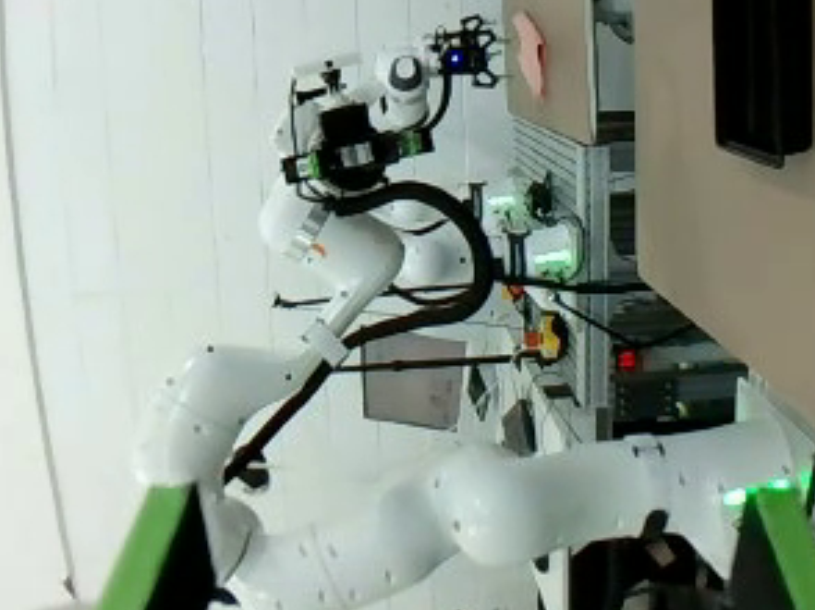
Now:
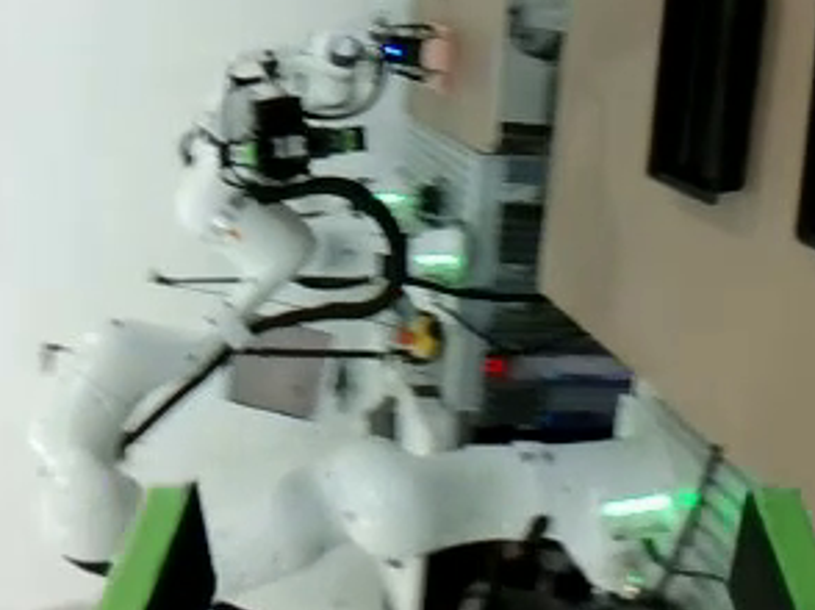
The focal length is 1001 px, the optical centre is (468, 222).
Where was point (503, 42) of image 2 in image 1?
[593, 30]
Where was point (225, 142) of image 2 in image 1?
[293, 157]
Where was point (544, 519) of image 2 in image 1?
[662, 514]
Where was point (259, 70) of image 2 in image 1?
[321, 82]
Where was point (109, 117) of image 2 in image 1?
[218, 149]
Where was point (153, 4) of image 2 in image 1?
[249, 32]
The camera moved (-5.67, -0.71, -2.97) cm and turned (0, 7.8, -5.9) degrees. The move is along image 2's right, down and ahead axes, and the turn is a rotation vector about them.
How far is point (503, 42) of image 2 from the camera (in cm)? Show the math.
Match in image 1: (593, 30)
Lens distortion: small
Corrected for the turn = (593, 30) rotated by (0, -7.8, 5.9) degrees = (475, 38)
Parallax in x = 475 - 503 = -28 px
Pixels from centre = 475 - 468 = 7 px
Depth = (focal length * move right - pixels from centre * move ahead) / parallax = (1001 * (-5.67) - 7 * (-2.97)) / (-28) = (-5675.67 - (-20.79)) / (-28) = -5654.88 / (-28) = 202.0 cm
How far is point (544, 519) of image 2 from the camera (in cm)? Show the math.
Match in image 1: (662, 514)
Lens distortion: too large to triangulate
Estimated depth: about 109.0 cm
